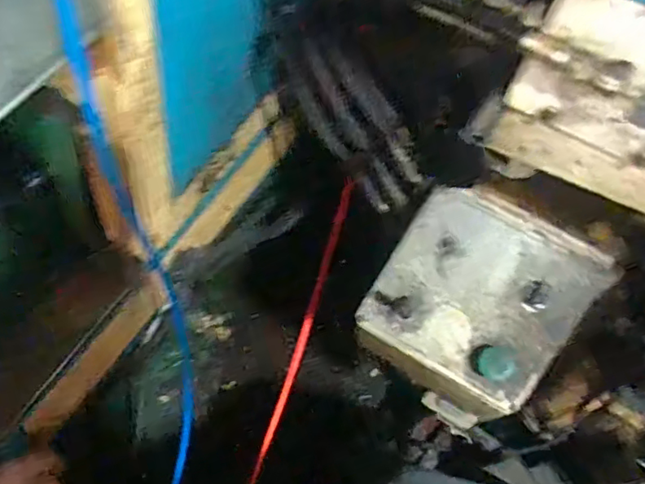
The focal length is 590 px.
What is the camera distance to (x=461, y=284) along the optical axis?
781mm

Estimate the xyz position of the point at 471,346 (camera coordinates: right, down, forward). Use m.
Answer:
(0.186, 0.138, 0.763)

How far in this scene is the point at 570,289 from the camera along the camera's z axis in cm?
75.3

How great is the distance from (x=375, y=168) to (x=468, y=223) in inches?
6.57

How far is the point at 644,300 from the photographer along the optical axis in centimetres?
92.3

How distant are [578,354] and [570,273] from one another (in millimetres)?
406

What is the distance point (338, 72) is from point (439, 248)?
276 millimetres

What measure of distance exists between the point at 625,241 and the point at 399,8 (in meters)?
0.465

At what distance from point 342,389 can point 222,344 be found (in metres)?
0.429

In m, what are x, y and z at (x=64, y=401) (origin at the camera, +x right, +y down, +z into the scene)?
(-0.354, 0.217, 0.742)

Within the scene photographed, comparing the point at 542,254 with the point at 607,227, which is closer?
the point at 542,254

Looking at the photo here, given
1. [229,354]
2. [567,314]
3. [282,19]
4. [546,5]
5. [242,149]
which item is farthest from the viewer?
[229,354]

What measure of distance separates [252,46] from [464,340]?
49.1cm

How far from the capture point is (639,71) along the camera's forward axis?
0.550m

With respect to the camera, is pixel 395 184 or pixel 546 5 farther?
pixel 395 184

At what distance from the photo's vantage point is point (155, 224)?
76.9 centimetres

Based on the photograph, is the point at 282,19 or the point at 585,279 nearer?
the point at 585,279

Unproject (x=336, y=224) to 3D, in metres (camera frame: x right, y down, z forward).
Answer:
(0.021, -0.028, 1.217)

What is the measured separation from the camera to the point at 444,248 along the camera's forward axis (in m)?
0.792

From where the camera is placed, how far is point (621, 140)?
1.910ft

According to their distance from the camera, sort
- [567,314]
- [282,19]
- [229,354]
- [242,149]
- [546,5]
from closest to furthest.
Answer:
[546,5] → [567,314] → [282,19] → [242,149] → [229,354]

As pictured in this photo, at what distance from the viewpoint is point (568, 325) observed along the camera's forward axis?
75.3 cm

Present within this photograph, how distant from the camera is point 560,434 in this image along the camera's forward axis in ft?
3.744
